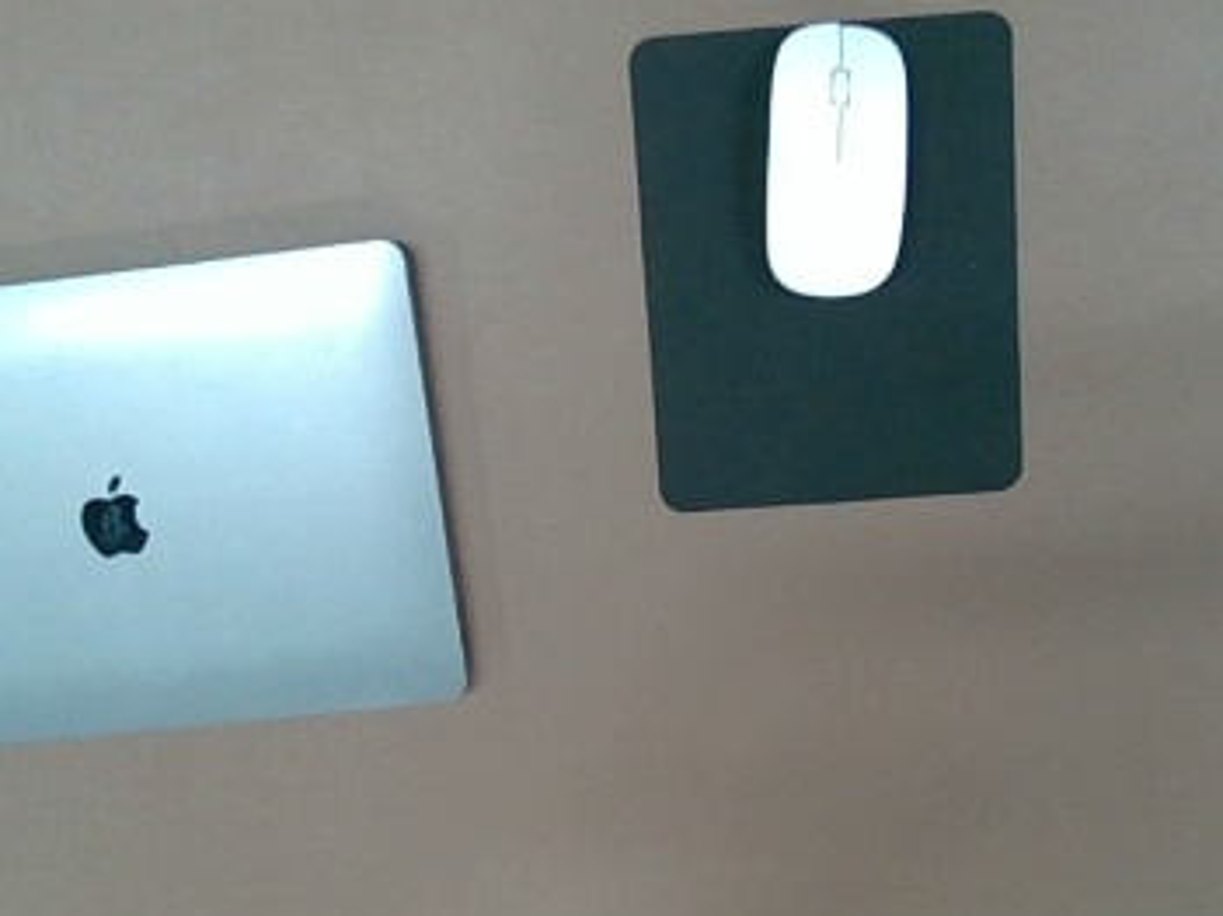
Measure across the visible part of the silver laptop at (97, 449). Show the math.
Actual size ≈ 21.2 cm
Endpoints: (77, 281), (132, 730)
Size in pixels = sqrt((132 - 77)^2 + (730 - 281)^2) = 452 px
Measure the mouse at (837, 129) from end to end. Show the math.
Actual size ≈ 11.3 cm
Endpoints: (831, 298), (842, 23)
Size in pixels = sqrt((842 - 831)^2 + (298 - 23)^2) = 275 px
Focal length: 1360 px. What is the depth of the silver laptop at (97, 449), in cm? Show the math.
Distance = focal length * actual size / size in pixels = 1360 * 21.2 / 452 = 63.8 cm
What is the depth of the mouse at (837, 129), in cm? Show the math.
Distance = focal length * actual size / size in pixels = 1360 * 11.3 / 275 = 55.9 cm
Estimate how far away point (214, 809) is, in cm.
65.6
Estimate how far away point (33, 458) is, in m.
0.616
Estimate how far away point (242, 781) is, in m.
0.653
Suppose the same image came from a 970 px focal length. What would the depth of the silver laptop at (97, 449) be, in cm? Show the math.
Distance = focal length * actual size / size in pixels = 970 * 21.2 / 452 = 45.5 cm
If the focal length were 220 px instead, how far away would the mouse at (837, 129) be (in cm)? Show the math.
Distance = focal length * actual size / size in pixels = 220 * 11.3 / 275 = 9.0 cm
